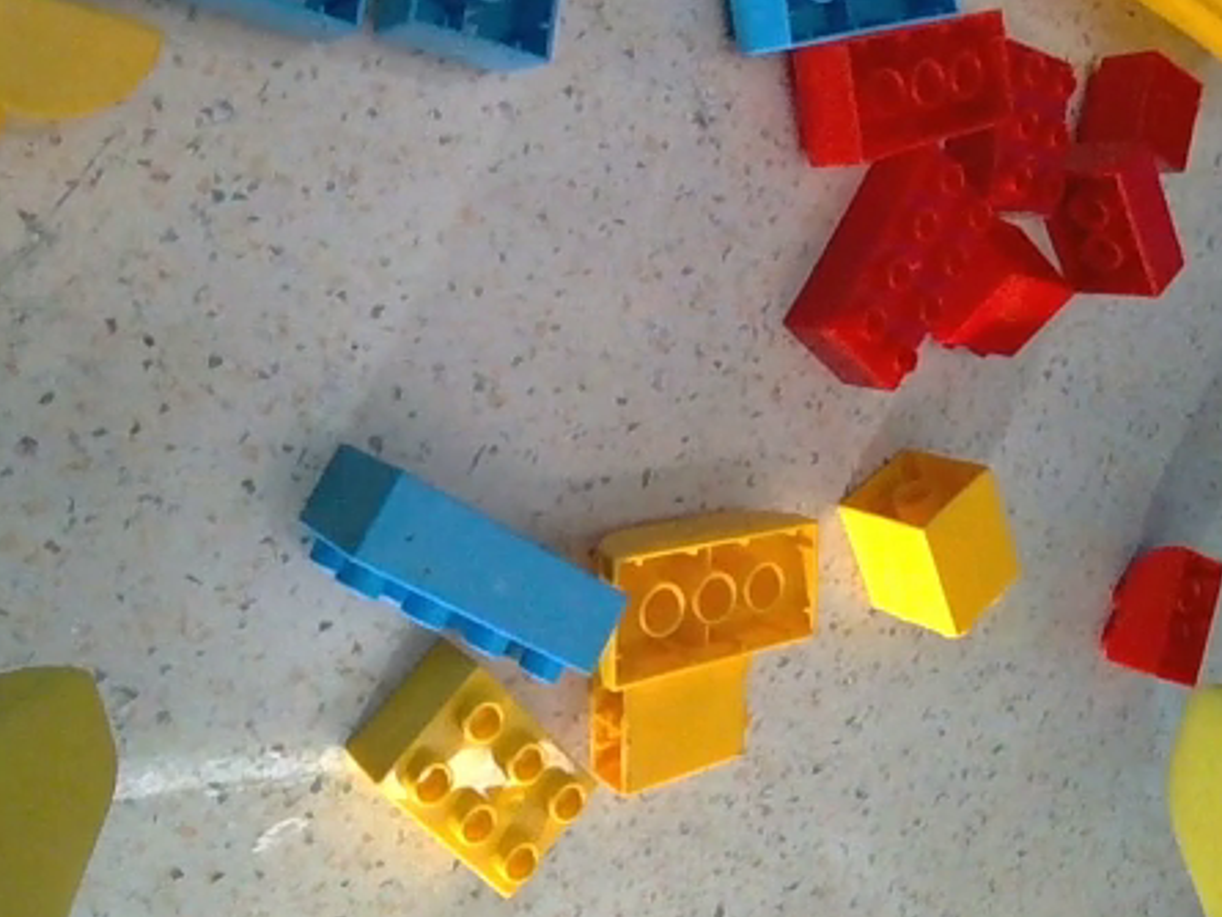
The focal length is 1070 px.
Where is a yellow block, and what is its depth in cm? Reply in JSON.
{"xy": [451, 748], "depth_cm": 22.6}
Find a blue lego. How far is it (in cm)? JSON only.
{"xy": [410, 547], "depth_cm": 20.3}
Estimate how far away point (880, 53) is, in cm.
27.5
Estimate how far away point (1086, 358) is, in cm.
37.6
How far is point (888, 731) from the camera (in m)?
0.34
